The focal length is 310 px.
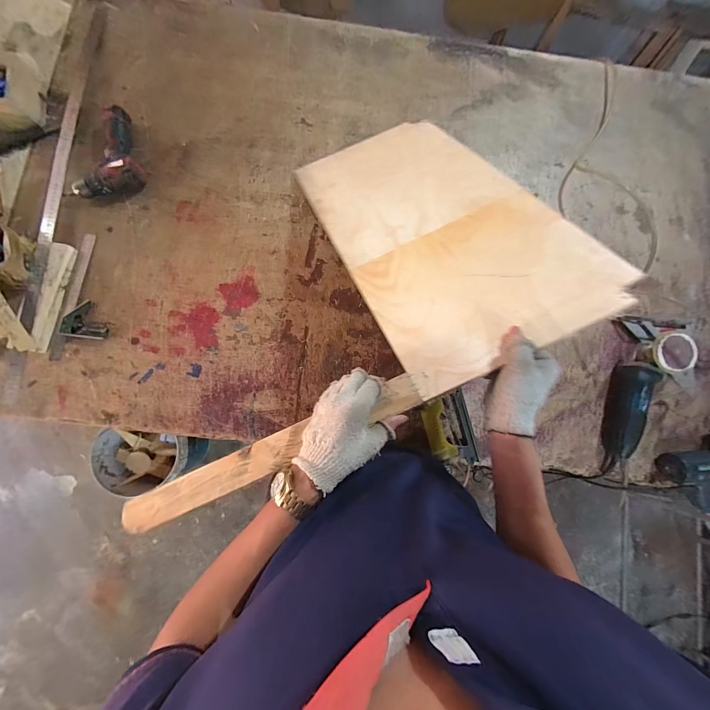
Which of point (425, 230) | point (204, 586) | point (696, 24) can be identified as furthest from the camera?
point (696, 24)

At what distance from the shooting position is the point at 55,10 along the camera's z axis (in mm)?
751

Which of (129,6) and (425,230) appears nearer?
(425,230)

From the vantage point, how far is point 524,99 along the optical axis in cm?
78.7

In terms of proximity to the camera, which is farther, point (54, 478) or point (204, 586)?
point (54, 478)

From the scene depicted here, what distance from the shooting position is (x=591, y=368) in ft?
2.288

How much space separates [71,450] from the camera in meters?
1.284

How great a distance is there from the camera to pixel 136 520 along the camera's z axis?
0.405 metres

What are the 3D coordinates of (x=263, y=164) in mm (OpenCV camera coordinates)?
(-217, -450, 732)

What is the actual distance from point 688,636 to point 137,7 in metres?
2.599

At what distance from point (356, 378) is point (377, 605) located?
8.99 inches

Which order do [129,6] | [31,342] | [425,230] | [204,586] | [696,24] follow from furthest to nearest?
[696,24]
[129,6]
[31,342]
[425,230]
[204,586]

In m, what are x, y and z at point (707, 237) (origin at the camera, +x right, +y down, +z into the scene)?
(0.857, -0.284, 0.751)

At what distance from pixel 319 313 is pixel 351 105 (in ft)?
1.738

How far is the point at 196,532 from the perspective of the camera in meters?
1.256

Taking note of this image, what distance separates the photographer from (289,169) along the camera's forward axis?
2.410 ft

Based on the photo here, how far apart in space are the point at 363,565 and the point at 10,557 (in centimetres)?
168.0

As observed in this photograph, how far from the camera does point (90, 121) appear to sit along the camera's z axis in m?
0.703

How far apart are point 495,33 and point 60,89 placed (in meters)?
1.521

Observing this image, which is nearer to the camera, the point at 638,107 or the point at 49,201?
the point at 49,201

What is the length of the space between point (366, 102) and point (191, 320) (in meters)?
0.679

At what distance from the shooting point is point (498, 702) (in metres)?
0.142

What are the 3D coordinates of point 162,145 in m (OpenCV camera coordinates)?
(-0.443, -0.480, 0.710)
